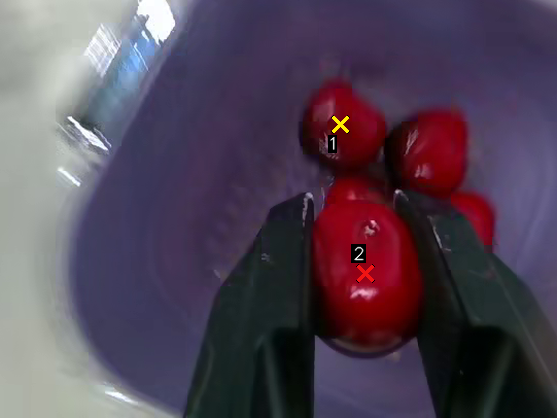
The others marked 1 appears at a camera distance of 14 cm.
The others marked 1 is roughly 3 cm across.
